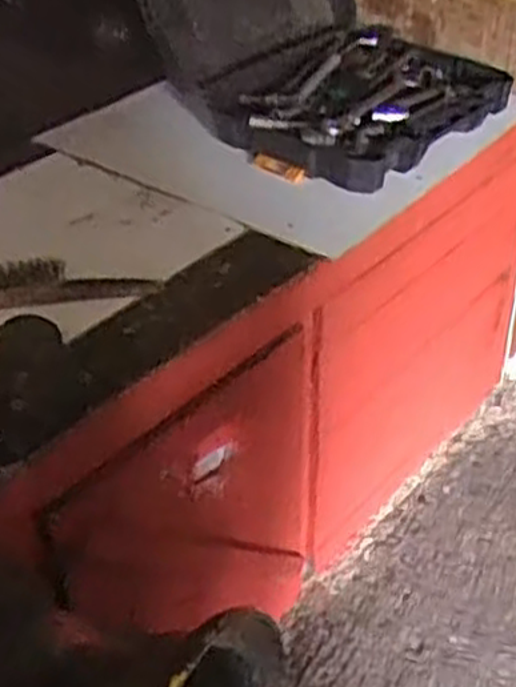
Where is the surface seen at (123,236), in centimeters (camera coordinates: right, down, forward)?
(-18.5, -14.8, 129.3)

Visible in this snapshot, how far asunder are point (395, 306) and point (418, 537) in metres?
0.452

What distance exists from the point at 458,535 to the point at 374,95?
78.5 cm

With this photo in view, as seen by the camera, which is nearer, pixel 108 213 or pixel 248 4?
pixel 108 213

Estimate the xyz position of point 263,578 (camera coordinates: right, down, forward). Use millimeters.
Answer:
(8, 346, 1356)

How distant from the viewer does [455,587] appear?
155.9 cm

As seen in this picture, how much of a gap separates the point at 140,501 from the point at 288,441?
322 millimetres

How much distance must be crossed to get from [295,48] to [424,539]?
87.6cm

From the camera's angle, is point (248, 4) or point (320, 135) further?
point (248, 4)

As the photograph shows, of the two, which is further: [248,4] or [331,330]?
[248,4]

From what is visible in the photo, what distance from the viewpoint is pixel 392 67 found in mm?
1543

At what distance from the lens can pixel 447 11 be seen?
154.6cm

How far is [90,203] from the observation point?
1.280 m

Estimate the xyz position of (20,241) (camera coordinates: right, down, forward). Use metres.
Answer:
(-0.328, -0.141, 1.312)

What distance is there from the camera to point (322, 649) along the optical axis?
4.846 ft

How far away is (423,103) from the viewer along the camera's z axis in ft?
4.545

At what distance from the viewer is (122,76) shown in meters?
1.391

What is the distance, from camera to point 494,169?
57.84 inches

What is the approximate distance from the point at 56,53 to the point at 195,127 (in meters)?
0.219

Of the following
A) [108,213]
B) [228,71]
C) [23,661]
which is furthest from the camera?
[228,71]

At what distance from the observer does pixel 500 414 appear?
1.845 m

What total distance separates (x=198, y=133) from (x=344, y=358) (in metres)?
0.408

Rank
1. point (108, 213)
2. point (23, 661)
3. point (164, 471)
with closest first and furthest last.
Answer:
point (23, 661) → point (164, 471) → point (108, 213)
